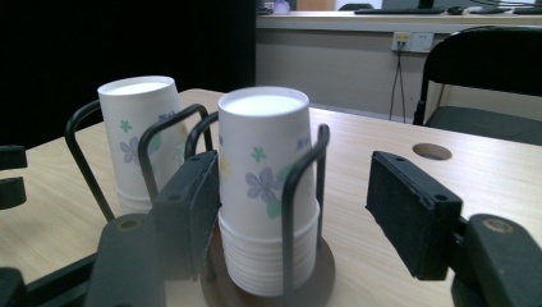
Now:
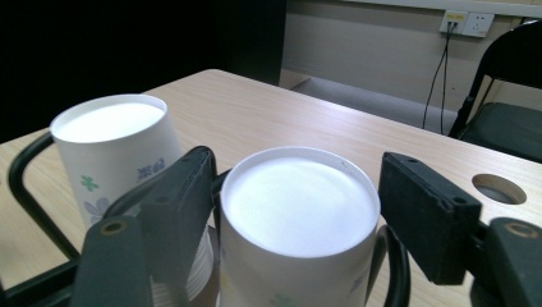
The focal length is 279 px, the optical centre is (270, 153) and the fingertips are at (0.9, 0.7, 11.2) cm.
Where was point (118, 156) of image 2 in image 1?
[145, 105]
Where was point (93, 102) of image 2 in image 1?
[120, 82]
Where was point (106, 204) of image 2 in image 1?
[136, 141]
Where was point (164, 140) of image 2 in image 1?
[173, 99]
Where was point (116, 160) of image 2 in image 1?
[144, 108]
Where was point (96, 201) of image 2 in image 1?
[129, 140]
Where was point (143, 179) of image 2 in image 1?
[162, 121]
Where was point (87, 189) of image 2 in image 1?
[124, 132]
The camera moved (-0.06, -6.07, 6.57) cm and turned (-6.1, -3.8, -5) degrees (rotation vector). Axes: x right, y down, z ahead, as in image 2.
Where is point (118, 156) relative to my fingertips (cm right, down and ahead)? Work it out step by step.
In image 1: (145, 105)
Lens distortion: small
Without the rotation = (145, 105) rotated by (6.1, 3.8, 5) degrees = (170, 65)
Parallax in y = 65 - 156 = -91 px
Pixels from centre = 65 - 153 = -88 px
Depth = (focal length × move down - pixels from centre × move ahead) / parallax = (279 × (-6.07) - (-88) × 6.57) / (-91) = (-1693.53 - (-578.16)) / (-91) = -1115.37 / (-91) = 12.3 cm
Right of the camera = (x - centre x) × depth / focal length = (118 - 270) × 12.3 / 279 = -6.7 cm
Down from the camera = (y - centre y) × depth / focal length = (156 - 153) × 12.3 / 279 = 0.1 cm
Offset = (right, down, depth) - fingertips = (-6.7, 0.1, 12.3) - (0.9, 0.7, 11.2) = (-7.6, -0.6, 1.1) cm
Between the fingers? no
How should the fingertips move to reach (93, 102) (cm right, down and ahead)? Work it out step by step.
In image 1: (120, 82)
Lens distortion: small
Without the rotation = (120, 82) rotated by (6.1, 3.8, 5) degrees = (146, 40)
Parallax in y = 40 - 102 = -62 px
Pixels from centre = 40 - 153 = -113 px
Depth = (focal length × move down - pixels from centre × move ahead) / parallax = (279 × (-6.07) - (-113) × 6.57) / (-62) = (-1693.53 - (-742.41)) / (-62) = -951.12 / (-62) = 15.3 cm
Right of the camera = (x - centre x) × depth / focal length = (93 - 270) × 15.3 / 279 = -9.7 cm
Down from the camera = (y - centre y) × depth / focal length = (102 - 153) × 15.3 / 279 = -2.8 cm
Offset = (right, down, depth) - fingertips = (-9.7, -2.8, 15.3) - (0.9, 0.7, 11.2) = (-10.6, -3.5, 4.1) cm
Between the fingers? no
